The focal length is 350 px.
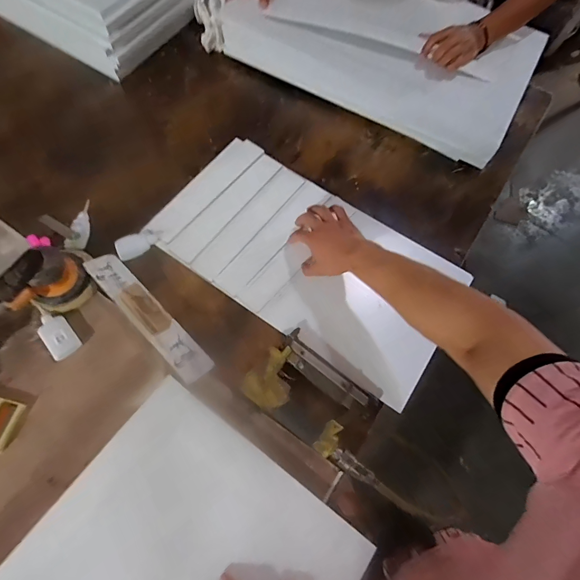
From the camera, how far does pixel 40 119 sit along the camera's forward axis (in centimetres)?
75.3

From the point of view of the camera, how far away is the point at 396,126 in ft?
2.703

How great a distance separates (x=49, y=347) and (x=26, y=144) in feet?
1.497

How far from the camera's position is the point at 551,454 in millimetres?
264

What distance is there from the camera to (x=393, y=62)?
30.13 inches

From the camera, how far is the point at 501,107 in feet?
2.430

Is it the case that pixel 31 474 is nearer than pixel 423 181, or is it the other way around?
pixel 31 474

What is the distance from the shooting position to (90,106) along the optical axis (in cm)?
78.6

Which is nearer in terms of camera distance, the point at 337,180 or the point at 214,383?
the point at 214,383

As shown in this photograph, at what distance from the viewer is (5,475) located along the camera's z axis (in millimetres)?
520

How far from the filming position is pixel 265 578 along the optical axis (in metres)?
0.475

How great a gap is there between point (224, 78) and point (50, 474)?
88.9cm

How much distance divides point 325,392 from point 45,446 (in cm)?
43.6

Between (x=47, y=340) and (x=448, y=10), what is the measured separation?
3.853ft

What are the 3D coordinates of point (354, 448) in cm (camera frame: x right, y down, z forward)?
(11.2, 27.7, 62.0)

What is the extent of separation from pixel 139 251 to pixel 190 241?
9.4cm

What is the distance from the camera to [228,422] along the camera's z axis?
547 mm

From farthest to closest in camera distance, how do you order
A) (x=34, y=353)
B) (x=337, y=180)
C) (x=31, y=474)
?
(x=337, y=180), (x=34, y=353), (x=31, y=474)

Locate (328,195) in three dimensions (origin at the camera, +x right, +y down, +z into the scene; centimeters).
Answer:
(7.9, -19.1, 71.8)

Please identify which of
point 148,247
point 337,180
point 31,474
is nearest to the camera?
point 31,474

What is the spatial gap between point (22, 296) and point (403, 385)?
633mm

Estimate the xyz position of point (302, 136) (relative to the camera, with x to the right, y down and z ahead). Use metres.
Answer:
(0.028, -0.352, 0.810)

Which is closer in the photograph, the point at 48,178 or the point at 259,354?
the point at 259,354
